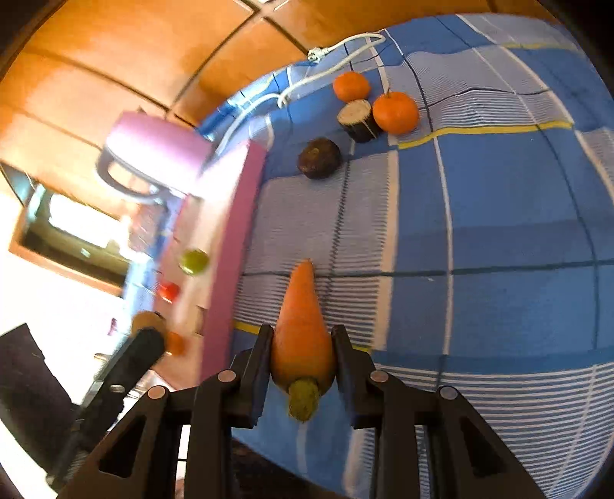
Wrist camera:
- distance from camera to the carrot at 303,334: 100 millimeters
- the dark round fruit at 319,157 → the carrot at 303,334 length: 145 millimeters
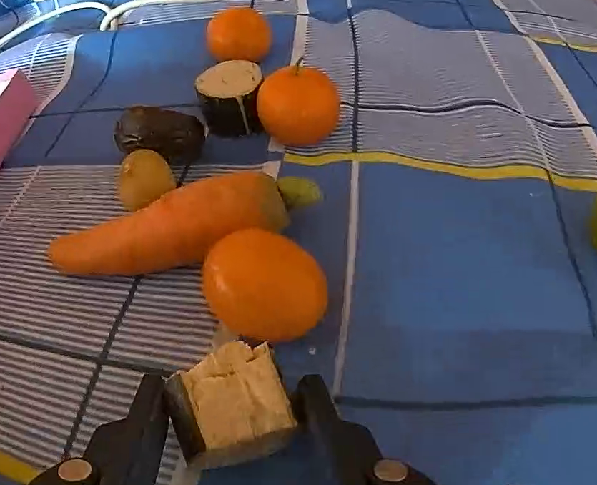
- distance from camera to the dark avocado at 160,132: 179 millimeters
- the dark avocado at 160,132 → the point at 110,339 length: 91 millimeters
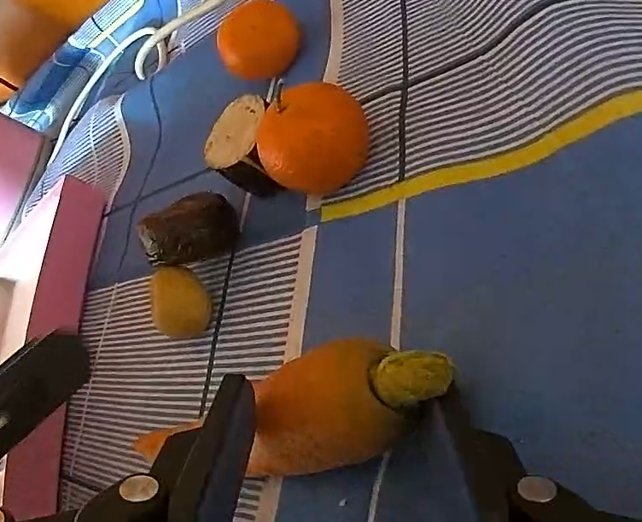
- distance from camera to the point at 148,136: 308 millimeters
- the orange carrot at 324,413 → the point at 148,136 length: 248 millimeters
